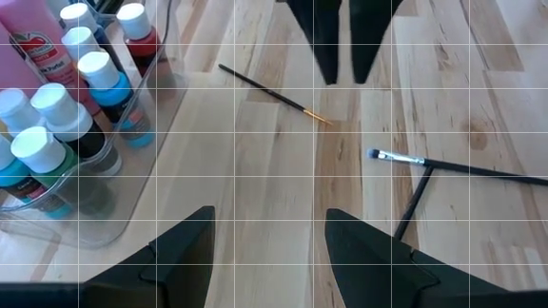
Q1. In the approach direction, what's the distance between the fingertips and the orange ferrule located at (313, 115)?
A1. 0.236 m

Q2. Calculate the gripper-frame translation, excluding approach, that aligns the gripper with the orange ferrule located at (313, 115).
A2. 0.062 m right, then 0.001 m up

